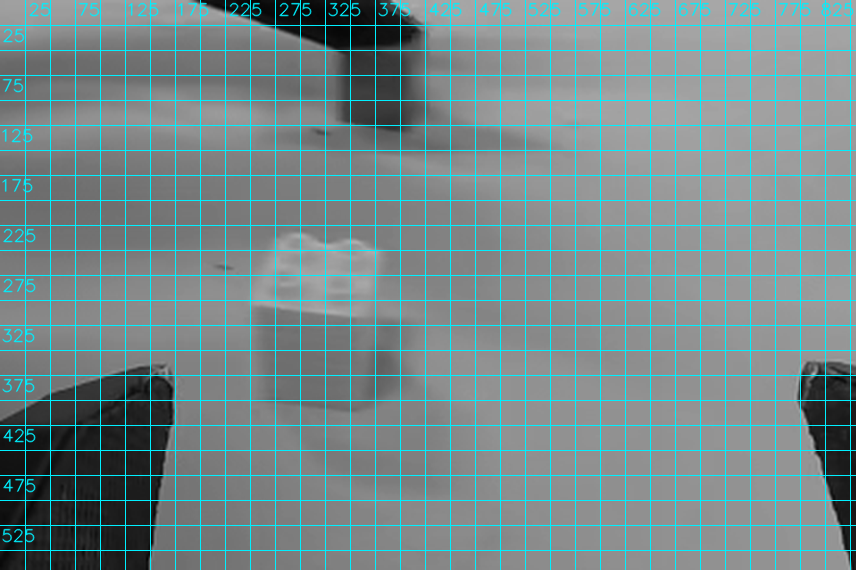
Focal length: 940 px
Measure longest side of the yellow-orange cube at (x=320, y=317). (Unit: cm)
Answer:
4.6 centimetres
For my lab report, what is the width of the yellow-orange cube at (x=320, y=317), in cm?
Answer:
3.2 centimetres
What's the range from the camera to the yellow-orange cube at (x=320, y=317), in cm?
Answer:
24.2 centimetres
